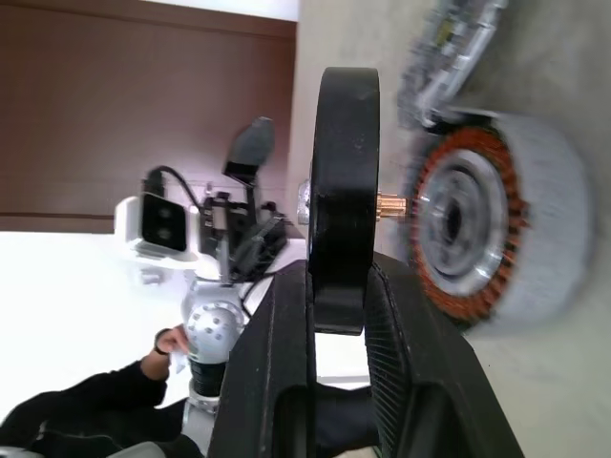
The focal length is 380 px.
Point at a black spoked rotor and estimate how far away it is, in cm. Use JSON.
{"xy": [347, 137], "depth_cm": 8.7}
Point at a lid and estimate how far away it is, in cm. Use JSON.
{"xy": [461, 28], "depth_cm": 16.9}
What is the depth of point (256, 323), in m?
0.071
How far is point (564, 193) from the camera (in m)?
0.120
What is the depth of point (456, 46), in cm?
16.6
